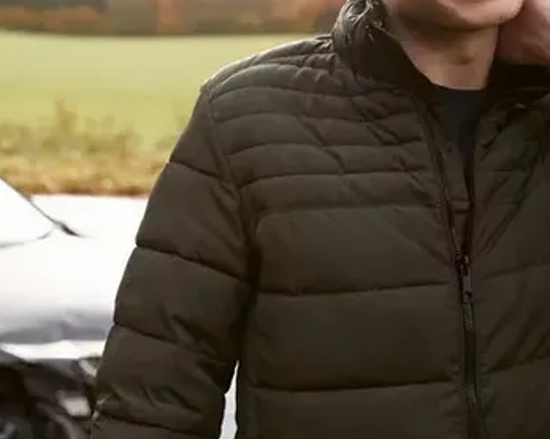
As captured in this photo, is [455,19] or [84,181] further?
[84,181]

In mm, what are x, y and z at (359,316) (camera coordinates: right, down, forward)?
(93, 107, 1436)

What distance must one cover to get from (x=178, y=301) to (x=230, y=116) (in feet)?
0.72

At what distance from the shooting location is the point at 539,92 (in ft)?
5.15

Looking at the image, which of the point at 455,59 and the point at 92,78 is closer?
the point at 455,59

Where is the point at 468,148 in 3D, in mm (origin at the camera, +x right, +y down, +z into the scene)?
(230, -85, 1527)

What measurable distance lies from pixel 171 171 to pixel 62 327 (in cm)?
207

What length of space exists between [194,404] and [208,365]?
0.15 feet

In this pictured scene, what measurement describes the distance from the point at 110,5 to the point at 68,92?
34.0 inches

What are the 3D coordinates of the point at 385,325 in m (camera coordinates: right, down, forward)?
(0.12, 0.12, 1.44)

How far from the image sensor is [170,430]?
146 centimetres

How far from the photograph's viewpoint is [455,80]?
5.14 feet

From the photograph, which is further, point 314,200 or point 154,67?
point 154,67

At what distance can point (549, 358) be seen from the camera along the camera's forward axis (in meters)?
1.49

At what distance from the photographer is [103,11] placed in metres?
10.2

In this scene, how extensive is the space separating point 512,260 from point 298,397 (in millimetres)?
289

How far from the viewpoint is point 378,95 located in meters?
1.50

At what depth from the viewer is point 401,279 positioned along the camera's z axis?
1443mm

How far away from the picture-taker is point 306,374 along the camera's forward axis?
1438 millimetres

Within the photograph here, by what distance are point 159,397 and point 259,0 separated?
816 cm

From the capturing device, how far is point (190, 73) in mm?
10107
